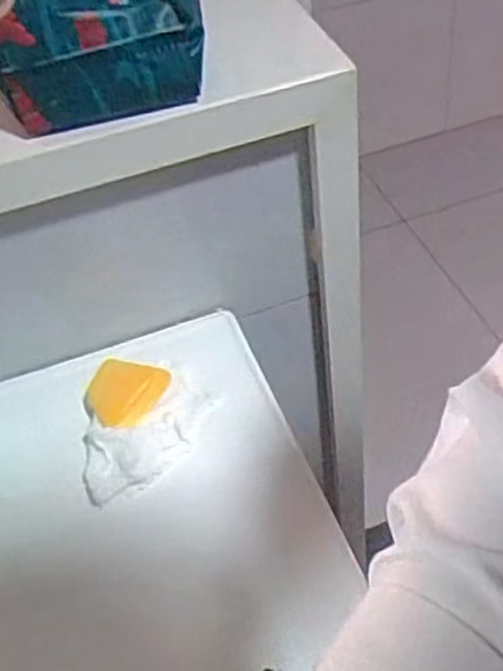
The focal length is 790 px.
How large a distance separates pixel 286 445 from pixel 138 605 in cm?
13.9

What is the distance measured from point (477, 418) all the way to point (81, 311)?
0.35 metres

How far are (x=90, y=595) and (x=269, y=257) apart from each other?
0.888 feet

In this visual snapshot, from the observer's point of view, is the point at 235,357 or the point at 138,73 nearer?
the point at 138,73

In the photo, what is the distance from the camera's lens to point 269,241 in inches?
23.07

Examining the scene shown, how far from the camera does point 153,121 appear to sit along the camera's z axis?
0.48 meters

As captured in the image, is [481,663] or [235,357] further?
[235,357]

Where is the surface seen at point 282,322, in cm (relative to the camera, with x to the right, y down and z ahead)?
(2.6, -1.0, 64.5)

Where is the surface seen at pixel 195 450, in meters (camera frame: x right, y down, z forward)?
(-0.037, 0.076, 0.517)

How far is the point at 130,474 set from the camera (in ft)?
1.65

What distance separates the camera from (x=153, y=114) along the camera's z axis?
475 millimetres

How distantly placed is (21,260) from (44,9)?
0.16m

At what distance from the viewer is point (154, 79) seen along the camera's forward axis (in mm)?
462

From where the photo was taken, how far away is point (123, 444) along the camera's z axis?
51.9cm

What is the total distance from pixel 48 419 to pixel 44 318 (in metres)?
0.07

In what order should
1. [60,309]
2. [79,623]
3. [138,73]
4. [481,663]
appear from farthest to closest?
[60,309] > [79,623] > [138,73] > [481,663]

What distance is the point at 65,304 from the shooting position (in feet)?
1.85

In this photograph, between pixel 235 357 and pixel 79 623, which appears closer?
pixel 79 623

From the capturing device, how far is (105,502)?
0.50 m

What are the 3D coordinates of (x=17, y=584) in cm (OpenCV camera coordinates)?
(-14.6, 15.7, 49.8)

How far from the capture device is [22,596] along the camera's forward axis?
497 mm

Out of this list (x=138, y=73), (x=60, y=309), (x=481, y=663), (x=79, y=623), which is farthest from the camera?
(x=60, y=309)

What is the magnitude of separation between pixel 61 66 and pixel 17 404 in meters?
0.24
